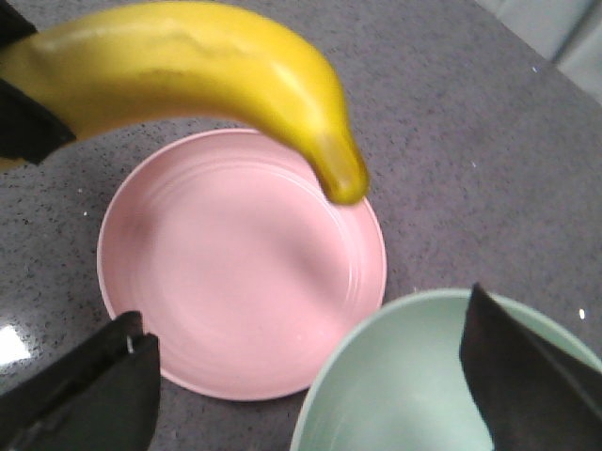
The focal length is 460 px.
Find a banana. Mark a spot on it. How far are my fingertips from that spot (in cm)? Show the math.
Where the fingertips would meet: at (309, 341), depth ≈ 11.7 cm
Banana: at (116, 68), depth ≈ 17.1 cm
Forward = object depth − fingertip depth = 17.1 − 11.7 = 5.4 cm
Right of the fingertips ≈ -7.0 cm
Down from the fingertips ≈ -8.6 cm
Straight-line distance = √(forward² + right² + down²) = √(5.4² + (-7.0)² + (-8.6)²) = 12.3 cm
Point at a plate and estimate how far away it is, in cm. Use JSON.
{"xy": [249, 274], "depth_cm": 33.3}
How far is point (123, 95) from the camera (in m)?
0.176
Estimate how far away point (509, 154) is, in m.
0.453
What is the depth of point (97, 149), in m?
0.361
